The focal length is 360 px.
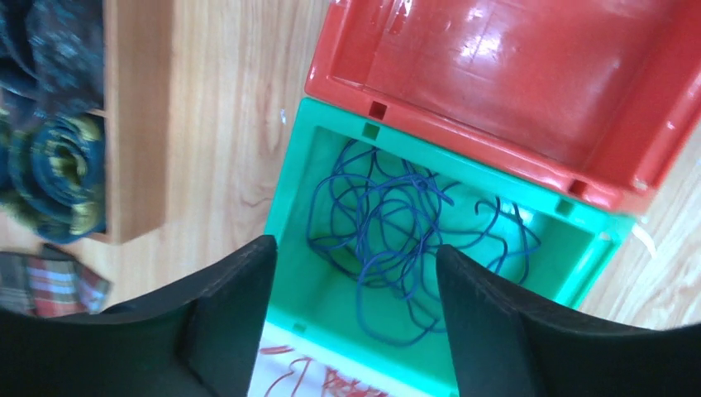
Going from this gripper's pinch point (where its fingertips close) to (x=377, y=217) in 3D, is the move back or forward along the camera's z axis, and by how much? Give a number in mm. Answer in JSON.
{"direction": "forward", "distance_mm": 97}

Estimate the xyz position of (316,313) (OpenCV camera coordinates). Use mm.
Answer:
(-23, 63, 200)

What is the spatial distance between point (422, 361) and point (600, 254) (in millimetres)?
113

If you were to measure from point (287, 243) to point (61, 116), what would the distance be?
0.15 m

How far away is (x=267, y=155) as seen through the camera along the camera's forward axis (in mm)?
255

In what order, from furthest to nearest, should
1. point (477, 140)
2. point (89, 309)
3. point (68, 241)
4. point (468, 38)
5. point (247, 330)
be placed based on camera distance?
point (89, 309)
point (68, 241)
point (468, 38)
point (477, 140)
point (247, 330)

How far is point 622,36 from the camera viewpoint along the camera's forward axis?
0.635 ft

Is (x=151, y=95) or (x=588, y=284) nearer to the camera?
(x=588, y=284)

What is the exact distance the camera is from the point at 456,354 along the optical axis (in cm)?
10.7

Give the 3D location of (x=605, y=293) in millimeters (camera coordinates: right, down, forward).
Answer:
(164, 60, 233)

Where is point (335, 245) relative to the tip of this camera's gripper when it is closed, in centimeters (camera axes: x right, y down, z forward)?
(-1.4, 1.1, 10.0)

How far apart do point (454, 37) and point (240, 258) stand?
177mm

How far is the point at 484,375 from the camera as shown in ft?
0.27

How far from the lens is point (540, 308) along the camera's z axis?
0.08 metres

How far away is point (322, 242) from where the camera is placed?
0.25m

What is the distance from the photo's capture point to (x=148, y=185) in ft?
0.85

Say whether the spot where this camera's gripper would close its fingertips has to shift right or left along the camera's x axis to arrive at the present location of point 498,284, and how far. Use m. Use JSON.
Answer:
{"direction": "right", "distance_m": 0.039}

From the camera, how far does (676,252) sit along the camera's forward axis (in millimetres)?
218

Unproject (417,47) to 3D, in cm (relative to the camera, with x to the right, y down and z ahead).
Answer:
(3.6, -9.3, 21.4)

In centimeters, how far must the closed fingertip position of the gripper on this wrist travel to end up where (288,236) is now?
5.5

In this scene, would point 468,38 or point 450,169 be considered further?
point 468,38

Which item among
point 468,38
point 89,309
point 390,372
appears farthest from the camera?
point 89,309

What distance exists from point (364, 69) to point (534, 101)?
103 mm

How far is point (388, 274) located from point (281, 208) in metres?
0.11

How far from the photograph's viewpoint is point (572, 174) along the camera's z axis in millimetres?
144

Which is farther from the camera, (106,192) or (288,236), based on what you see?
(106,192)
